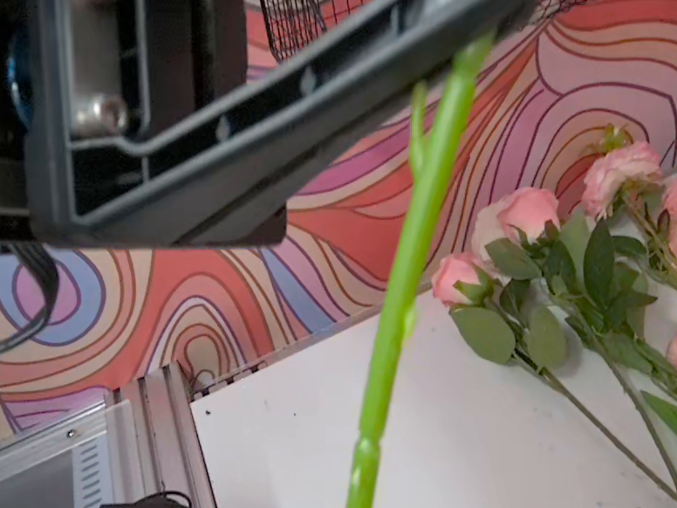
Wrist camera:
the surface at (376,296) depth (from camera):
71.9 cm
farther from camera (the surface at (215,130) vs the surface at (168,443)):
the surface at (168,443)
the surface at (44,374) depth (from camera):
59.3 cm
camera-to-surface at (231,170) distance:
9.9 cm
